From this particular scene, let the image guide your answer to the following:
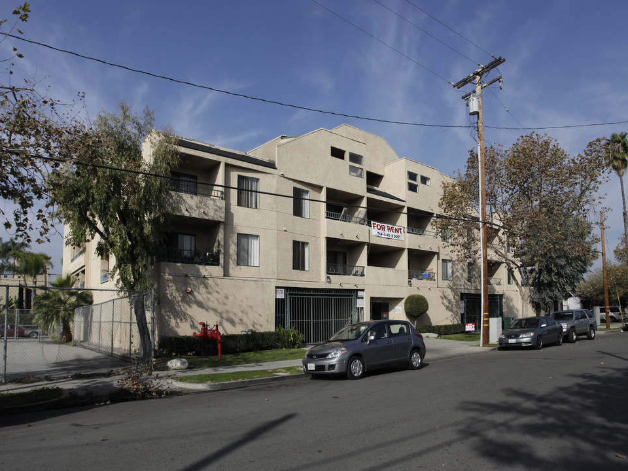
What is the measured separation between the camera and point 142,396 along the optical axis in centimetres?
1081

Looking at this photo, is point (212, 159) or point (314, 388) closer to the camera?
point (314, 388)

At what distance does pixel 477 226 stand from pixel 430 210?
402cm

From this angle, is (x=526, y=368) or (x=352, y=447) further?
(x=526, y=368)

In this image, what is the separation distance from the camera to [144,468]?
17.5ft

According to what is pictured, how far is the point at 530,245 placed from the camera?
26.9 metres

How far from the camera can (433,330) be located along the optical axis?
98.6 ft

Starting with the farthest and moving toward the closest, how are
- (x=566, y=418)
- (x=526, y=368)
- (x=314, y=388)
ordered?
(x=526, y=368) → (x=314, y=388) → (x=566, y=418)

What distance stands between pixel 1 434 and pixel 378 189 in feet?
85.8

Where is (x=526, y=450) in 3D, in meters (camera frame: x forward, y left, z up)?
(5.79, -2.62, -2.66)

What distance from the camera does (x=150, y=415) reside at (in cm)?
859

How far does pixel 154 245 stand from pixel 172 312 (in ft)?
10.8

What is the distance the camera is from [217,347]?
62.7 feet

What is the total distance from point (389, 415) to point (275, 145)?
72.1 feet

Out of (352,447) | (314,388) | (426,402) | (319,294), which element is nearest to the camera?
(352,447)

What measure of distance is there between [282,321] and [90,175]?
39.0 feet

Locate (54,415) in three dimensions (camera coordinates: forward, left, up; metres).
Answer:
(9.04, 5.00, -3.46)

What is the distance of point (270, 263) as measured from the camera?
2269cm

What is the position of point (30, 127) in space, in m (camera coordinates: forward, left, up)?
(10.84, 6.56, 2.49)

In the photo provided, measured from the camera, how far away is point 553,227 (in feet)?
86.0

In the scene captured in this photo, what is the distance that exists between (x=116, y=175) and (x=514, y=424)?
13704mm

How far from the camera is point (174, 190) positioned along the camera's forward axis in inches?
797

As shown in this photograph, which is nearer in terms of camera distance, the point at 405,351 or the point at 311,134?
the point at 405,351
